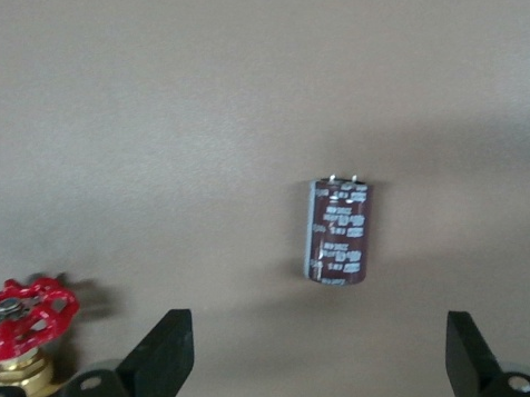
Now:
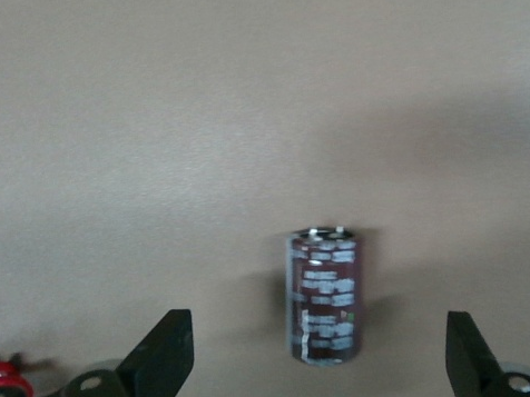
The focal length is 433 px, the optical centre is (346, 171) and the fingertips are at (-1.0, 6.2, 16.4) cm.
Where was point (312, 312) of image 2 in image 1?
[330, 240]
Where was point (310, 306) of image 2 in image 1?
[328, 235]
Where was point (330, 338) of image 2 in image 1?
[343, 262]
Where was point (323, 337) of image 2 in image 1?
[337, 261]
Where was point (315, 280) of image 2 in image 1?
[334, 214]
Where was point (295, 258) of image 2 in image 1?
[318, 196]
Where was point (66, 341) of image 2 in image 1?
[106, 265]
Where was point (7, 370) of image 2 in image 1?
[57, 284]
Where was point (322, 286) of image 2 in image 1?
[339, 219]
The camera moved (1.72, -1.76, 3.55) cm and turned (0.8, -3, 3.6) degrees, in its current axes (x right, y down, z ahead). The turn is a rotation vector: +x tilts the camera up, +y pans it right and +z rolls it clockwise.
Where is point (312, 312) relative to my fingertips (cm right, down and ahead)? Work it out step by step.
Same point in image 1: (330, 240)
Lens distortion: small
With the camera's turn undone = (330, 240) rotated by (-0.8, 3, -3.6) degrees = (357, 246)
Disparity in y = 246 − 312 = -66 px
Pixels from centre = 246 − 171 = 75 px
Depth = (focal length × move down − pixels from centre × move ahead) ÷ disparity = (433 × (-1.76) − 75 × 3.55) ÷ (-66) = (-762.08 − 266.25) ÷ (-66) = -1028.33 ÷ (-66) = 15.6 cm
Right of the camera = (x − centre x) × depth ÷ focal length = (312 − 346) × 15.6 ÷ 433 = -1.2 cm
Down from the camera = (y − centre y) × depth ÷ focal length = (312 − 171) × 15.6 ÷ 433 = 5.1 cm
Offset = (right, down, depth) − fingertips = (-1.2, 5.1, 15.6) − (-1.0, 6.2, 16.4) = (-0.2, -1.1, -0.8) cm
Would the fingertips close on that exact spot? maybe
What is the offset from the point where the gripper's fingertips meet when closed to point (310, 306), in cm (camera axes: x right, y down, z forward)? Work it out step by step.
Same point in image 1: (328, 235)
Lens distortion: small
With the camera's turn undone = (328, 235) rotated by (-0.8, 3, -3.6) degrees = (355, 241)
Disparity in y = 241 − 306 = -65 px
Pixels from centre = 241 − 171 = 70 px
Depth = (focal length × move down − pixels from centre × move ahead) ÷ disparity = (433 × (-1.76) − 70 × 3.55) ÷ (-65) = (-762.08 − 248.5) ÷ (-65) = -1010.58 ÷ (-65) = 15.5 cm
Right of the camera = (x − centre x) × depth ÷ focal length = (310 − 346) × 15.5 ÷ 433 = -1.3 cm
Down from the camera = (y − centre y) × depth ÷ focal length = (306 − 171) × 15.5 ÷ 433 = 4.8 cm
Offset = (right, down, depth) − fingertips = (-1.3, 4.8, 15.5) − (-1.0, 6.2, 16.4) = (-0.3, -1.4, -0.9) cm
Would the fingertips close on that exact spot? maybe
